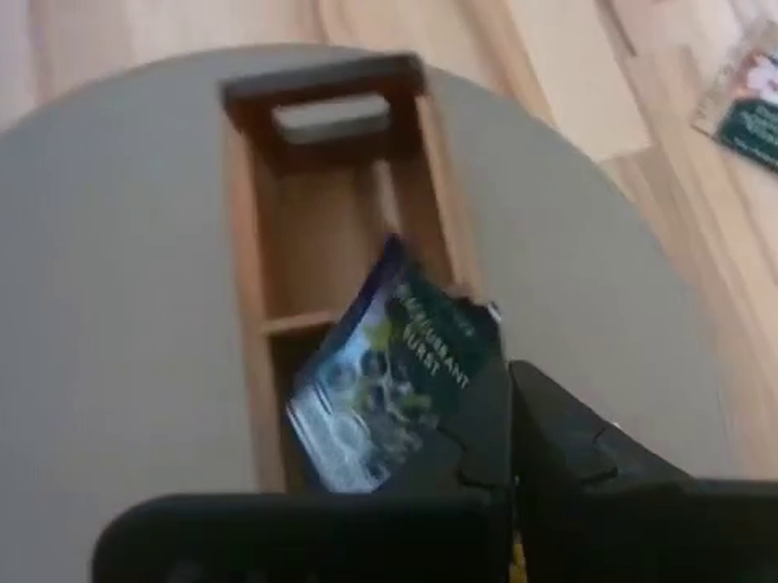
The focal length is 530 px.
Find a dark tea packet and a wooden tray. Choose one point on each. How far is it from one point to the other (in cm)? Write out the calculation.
Dark tea packet: pixel (381, 382), depth ≈ 13.9 cm
Wooden tray: pixel (337, 188), depth ≈ 22.0 cm
Difference across the image ≈ 7.4 cm
Depth difference = 22.0 - 13.9 = 8.1 cm
Distance = sqrt(difference across the image^2 + depth difference^2) = sqrt(7.4^2 + 8.1^2) = 11.0 cm
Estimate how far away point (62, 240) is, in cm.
22.4
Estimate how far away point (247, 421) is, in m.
0.207
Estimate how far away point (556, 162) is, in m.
0.243
